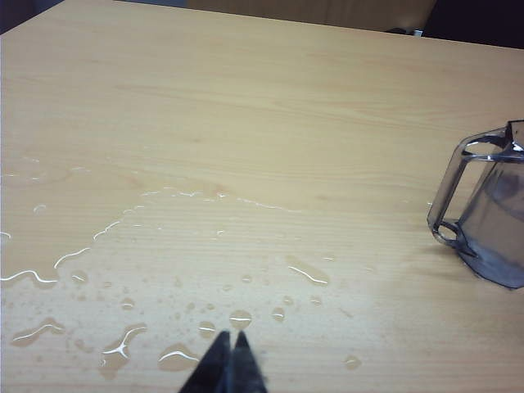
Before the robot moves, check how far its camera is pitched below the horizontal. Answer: around 38 deg
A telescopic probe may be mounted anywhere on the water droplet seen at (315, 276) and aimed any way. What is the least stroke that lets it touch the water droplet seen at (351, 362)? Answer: around 5 cm
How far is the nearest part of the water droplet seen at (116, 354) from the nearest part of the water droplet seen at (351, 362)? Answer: around 12 cm
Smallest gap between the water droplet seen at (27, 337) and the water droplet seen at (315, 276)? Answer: around 15 cm
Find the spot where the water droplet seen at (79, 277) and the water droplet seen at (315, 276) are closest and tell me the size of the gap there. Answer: around 13 cm
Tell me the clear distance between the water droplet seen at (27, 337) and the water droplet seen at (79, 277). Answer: around 3 cm
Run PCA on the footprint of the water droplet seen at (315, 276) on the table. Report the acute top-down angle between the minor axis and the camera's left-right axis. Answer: around 56 deg
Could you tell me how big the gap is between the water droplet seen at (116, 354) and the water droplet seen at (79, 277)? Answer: around 5 cm
